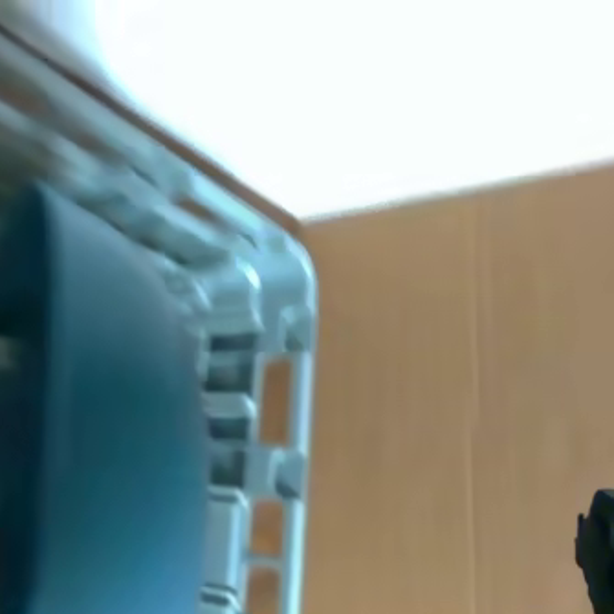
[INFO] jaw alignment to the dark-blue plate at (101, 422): 3.5 cm to the left, 0.4 cm up
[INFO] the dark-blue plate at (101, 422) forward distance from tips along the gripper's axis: 2.9 cm
